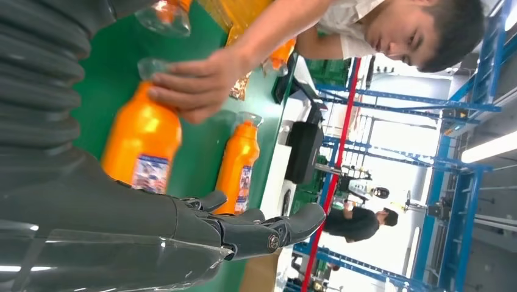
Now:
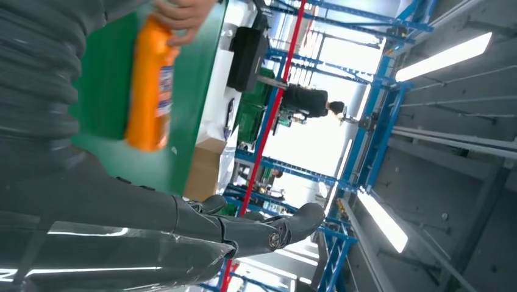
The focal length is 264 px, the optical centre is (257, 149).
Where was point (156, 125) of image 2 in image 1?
hidden
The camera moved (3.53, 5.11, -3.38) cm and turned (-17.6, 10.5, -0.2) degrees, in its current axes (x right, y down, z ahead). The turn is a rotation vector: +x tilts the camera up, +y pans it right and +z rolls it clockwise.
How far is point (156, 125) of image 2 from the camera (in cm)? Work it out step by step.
Match in image 1: hidden, so can't triangulate
Depth by eye ≈ 53.2 cm
